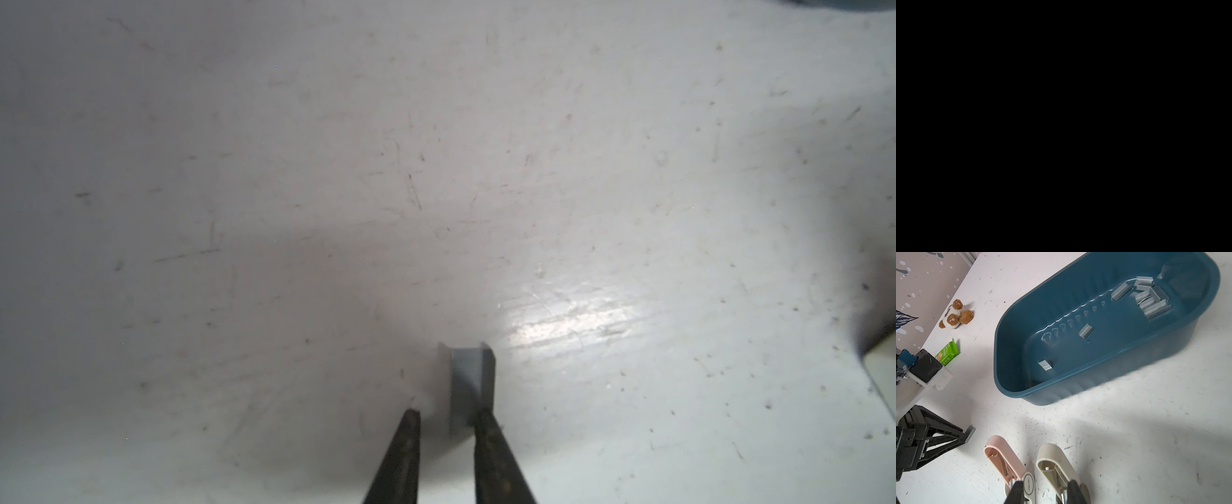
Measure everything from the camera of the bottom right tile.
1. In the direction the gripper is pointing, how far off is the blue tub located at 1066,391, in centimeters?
Looks like 13.1 cm.
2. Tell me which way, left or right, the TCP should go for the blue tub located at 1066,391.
Pretty sure it's right.
